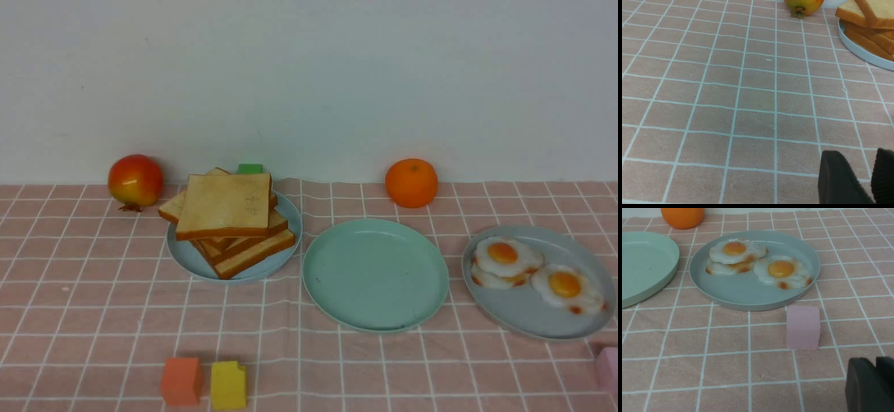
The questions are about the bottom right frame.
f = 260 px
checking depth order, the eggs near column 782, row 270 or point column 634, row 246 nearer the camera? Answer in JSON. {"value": "eggs near column 782, row 270"}
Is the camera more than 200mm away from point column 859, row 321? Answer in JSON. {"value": true}
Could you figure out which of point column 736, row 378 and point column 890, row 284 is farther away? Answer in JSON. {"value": "point column 890, row 284"}
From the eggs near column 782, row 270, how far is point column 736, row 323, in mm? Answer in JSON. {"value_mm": 112}
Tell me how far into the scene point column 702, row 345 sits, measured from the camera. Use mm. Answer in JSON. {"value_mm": 284}
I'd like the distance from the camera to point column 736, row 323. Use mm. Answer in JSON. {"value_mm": 306}
